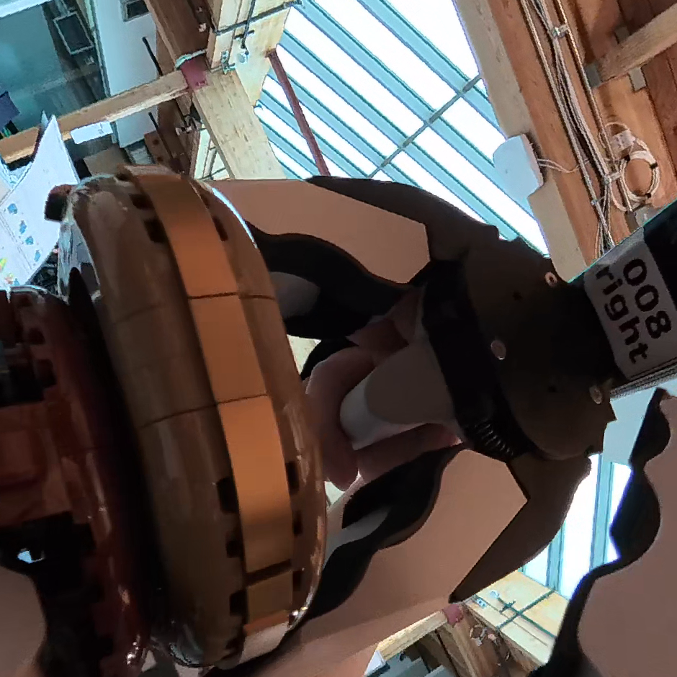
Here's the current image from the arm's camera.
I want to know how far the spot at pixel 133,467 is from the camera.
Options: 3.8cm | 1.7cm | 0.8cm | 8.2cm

8.2cm

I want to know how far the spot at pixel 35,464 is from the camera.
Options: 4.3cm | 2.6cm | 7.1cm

7.1cm

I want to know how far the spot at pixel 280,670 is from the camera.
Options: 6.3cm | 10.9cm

10.9cm

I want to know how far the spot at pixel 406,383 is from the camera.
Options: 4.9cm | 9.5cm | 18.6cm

18.6cm

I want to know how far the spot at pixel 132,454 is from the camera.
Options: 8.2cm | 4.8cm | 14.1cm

8.2cm

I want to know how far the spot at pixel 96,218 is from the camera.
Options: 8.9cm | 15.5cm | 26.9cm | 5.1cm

8.9cm

